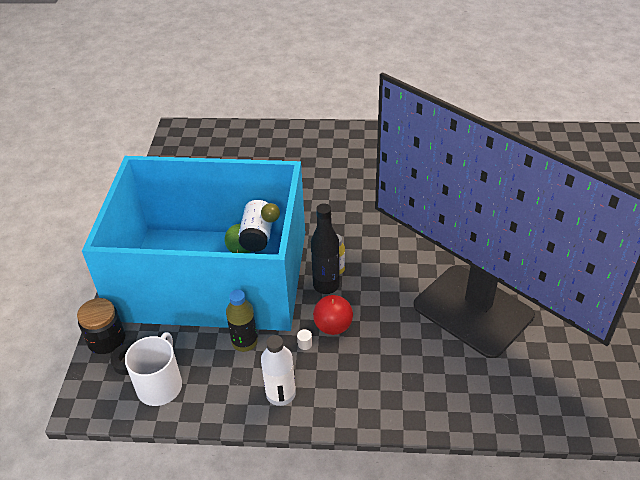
The estimated distance from the mug at <152, 361> to the spot at <304, 33> is 2.64 m.
The depth at the bottle at <278, 372> is 1.31 m.
The mug at <152, 361> is at a depth of 1.43 m.
In the comparison between the spot at <304, 33> and the spot at <329, 262>, the closer to the camera is the spot at <329, 262>.
